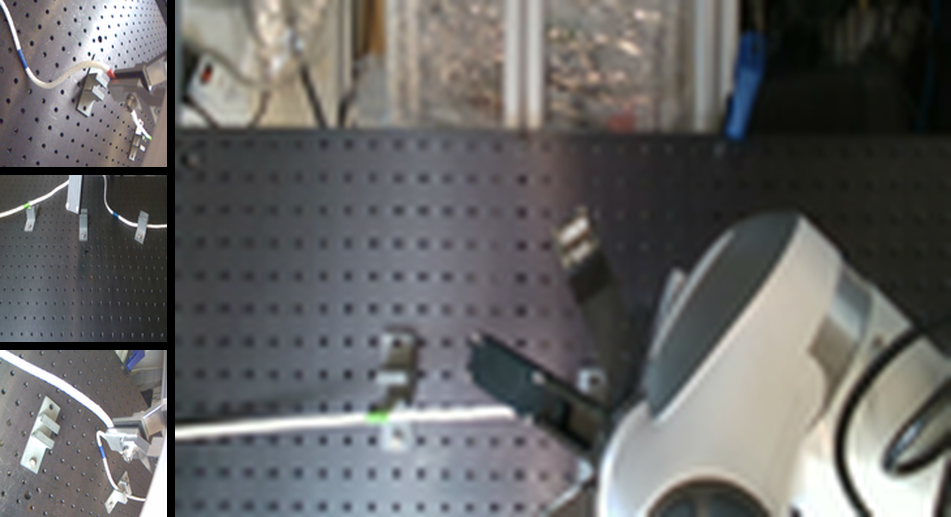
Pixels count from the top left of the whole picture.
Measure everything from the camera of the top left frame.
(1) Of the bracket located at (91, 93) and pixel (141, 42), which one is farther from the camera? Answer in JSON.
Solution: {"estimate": "pixel (141, 42)"}
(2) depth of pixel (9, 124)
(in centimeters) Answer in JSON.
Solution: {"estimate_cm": 17.6}
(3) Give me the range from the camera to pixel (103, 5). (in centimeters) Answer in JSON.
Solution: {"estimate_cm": 28.1}
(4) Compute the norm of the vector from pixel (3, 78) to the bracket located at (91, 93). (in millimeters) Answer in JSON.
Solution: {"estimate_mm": 144}
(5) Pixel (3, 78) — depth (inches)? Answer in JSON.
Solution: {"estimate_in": 6.7}
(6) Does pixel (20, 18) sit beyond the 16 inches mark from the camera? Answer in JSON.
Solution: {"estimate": false}
